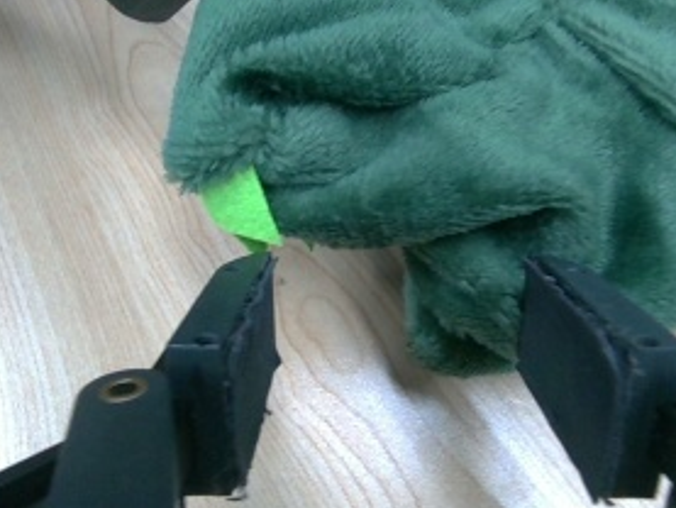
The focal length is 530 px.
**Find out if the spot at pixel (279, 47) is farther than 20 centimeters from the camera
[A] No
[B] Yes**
[A]

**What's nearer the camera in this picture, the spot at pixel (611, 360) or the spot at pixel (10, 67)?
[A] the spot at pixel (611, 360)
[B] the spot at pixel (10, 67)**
[A]

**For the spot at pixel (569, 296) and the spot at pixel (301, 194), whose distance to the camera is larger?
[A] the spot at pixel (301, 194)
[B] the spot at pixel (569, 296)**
[A]

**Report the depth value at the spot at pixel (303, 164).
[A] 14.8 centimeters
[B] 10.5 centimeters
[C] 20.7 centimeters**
[B]

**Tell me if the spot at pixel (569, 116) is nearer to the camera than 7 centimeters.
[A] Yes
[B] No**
[B]

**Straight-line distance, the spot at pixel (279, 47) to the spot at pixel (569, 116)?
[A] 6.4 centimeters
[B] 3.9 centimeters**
[A]

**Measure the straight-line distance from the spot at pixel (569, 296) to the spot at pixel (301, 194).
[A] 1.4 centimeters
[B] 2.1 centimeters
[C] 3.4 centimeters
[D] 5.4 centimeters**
[D]

